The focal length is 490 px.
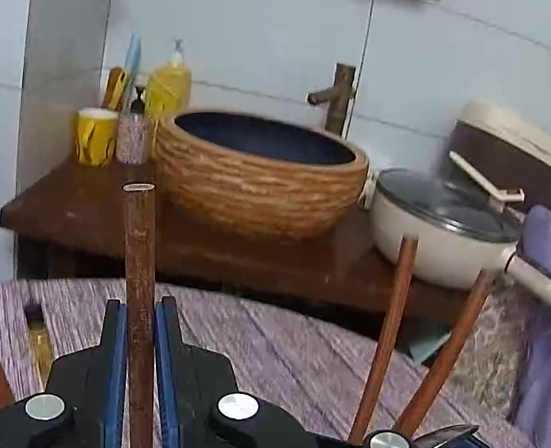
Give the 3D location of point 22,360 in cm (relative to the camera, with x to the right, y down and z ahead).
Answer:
(-23.0, 13.4, 40.2)

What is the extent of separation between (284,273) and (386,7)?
0.673 meters

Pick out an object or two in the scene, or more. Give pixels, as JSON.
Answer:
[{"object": "single brown chopstick", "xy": [139, 291]}]

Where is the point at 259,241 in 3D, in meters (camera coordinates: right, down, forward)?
(-0.025, 0.028, 0.787)

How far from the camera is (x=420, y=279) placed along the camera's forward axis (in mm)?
790

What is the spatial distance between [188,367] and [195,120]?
2.841 ft

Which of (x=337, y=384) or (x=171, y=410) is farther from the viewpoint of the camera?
(x=337, y=384)

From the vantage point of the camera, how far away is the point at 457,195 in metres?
0.844

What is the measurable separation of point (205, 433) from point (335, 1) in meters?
1.076

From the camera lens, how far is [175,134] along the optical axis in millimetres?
740

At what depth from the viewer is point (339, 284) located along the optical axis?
728 millimetres

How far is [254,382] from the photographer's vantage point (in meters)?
0.480

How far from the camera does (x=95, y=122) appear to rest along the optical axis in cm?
91.1

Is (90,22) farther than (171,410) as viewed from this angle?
Yes

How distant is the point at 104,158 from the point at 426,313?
0.686 m

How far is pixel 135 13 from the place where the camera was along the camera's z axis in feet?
3.261

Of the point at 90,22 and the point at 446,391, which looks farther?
the point at 90,22

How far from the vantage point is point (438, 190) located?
0.838 meters
